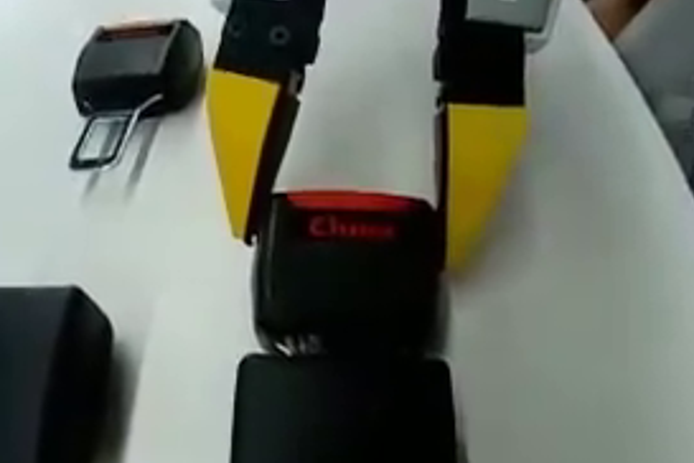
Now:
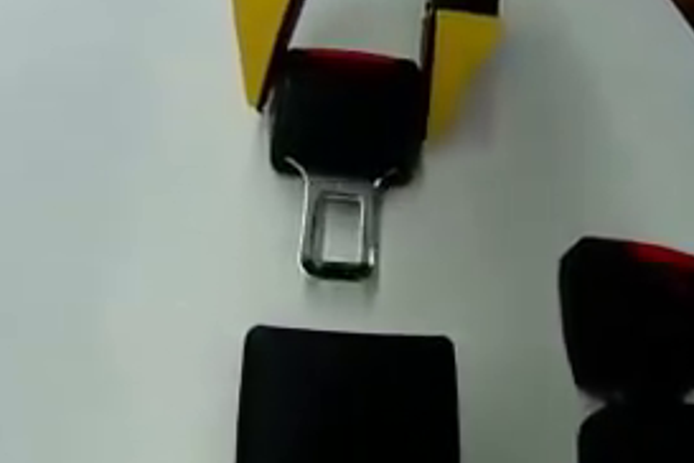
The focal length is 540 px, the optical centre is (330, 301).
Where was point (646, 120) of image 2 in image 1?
hidden
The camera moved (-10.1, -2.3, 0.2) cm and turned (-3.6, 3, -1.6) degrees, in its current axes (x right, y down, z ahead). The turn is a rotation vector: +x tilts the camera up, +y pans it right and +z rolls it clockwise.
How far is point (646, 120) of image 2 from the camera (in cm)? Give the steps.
Match in image 1: hidden, so can't triangulate
Depth ~ 22.2 cm
